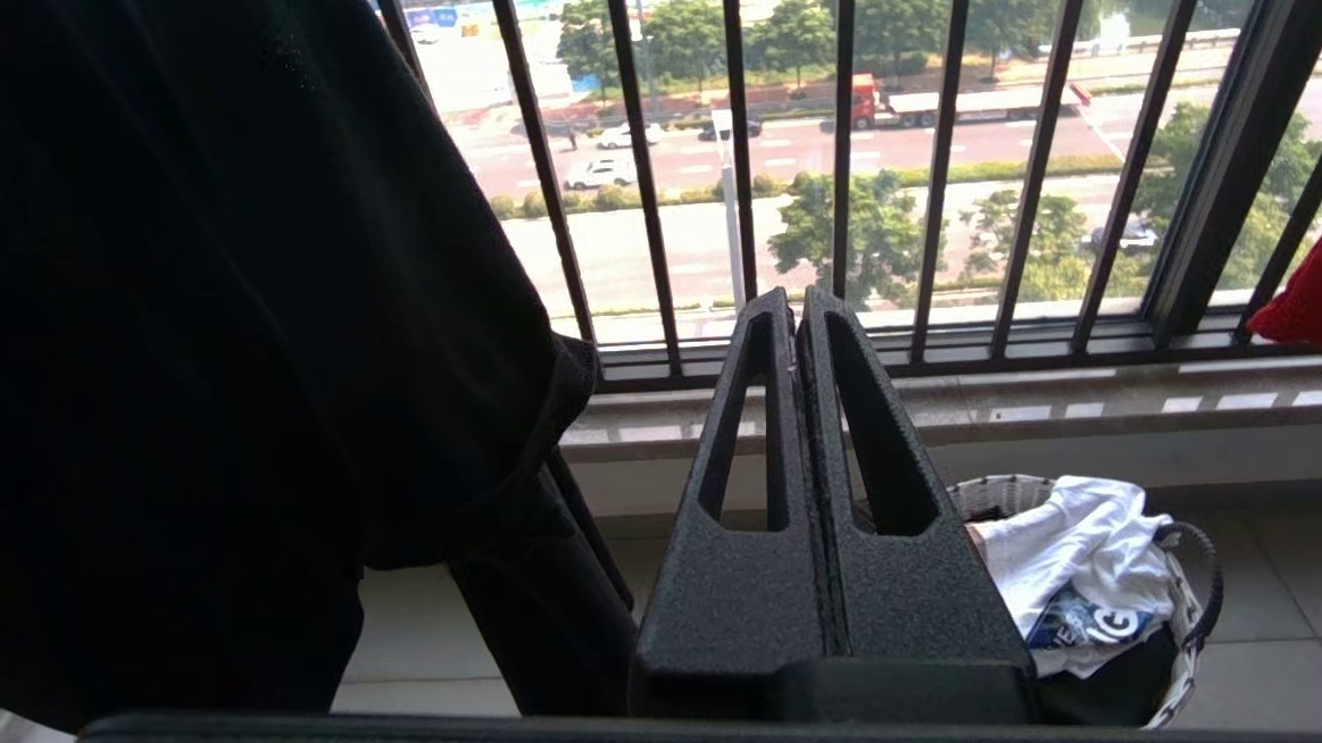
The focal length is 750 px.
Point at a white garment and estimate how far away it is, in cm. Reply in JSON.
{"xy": [1073, 557], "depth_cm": 91.2}
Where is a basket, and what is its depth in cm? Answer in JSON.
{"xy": [1013, 494], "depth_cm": 101.9}
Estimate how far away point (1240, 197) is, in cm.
105.2
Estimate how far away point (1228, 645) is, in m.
1.150
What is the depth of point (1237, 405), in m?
1.144
